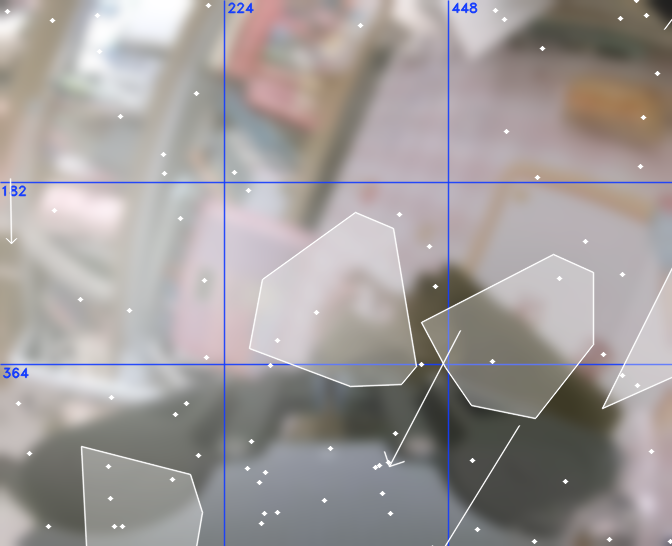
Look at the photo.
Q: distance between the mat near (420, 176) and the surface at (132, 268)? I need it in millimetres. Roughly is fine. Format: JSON {"result_mm": 571}
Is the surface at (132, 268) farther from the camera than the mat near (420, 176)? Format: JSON {"result": true}
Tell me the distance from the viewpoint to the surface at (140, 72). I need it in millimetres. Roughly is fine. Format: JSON {"result_mm": 321}
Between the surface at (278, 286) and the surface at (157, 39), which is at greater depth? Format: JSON {"result": "surface at (278, 286)"}
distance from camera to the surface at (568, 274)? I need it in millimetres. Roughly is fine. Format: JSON {"result_mm": 161}
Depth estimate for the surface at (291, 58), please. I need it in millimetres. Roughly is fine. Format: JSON {"result_mm": 424}
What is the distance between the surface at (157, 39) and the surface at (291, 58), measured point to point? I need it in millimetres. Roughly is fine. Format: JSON {"result_mm": 223}
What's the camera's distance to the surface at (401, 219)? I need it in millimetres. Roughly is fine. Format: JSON {"result_mm": 333}
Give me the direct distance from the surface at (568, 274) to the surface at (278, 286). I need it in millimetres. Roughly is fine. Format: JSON {"result_mm": 451}
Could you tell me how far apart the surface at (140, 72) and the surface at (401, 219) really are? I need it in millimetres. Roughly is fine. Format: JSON {"result_mm": 423}
